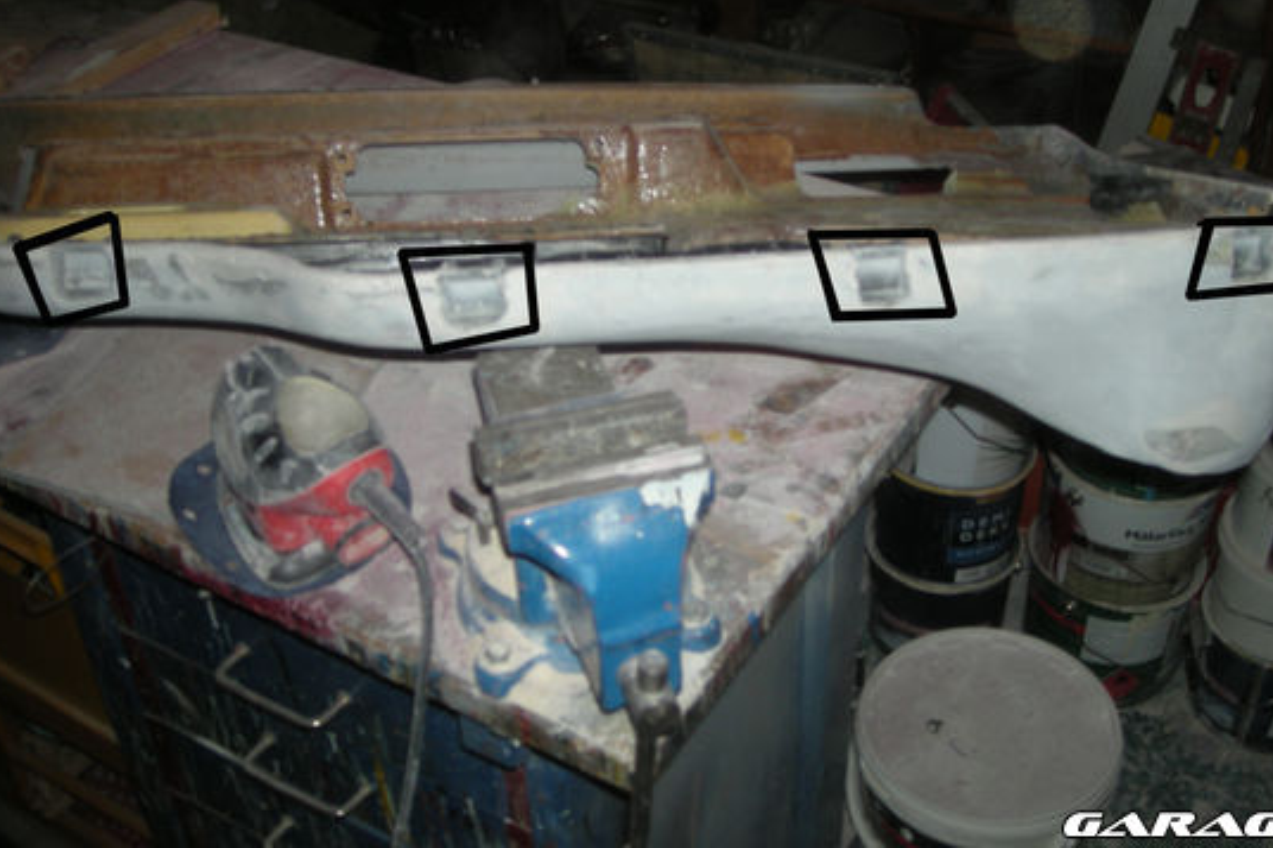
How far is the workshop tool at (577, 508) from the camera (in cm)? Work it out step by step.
Opposite edges: (600, 355), (600, 709)
Real size across the line of sight ≈ 21.4 cm
Size in pixels = 709 - 355 = 354 px
Focal length ≈ 1540 px
Distance from the camera = focal length * real size / size in pixels = 1540 * 21.4 / 354 = 93.1 cm
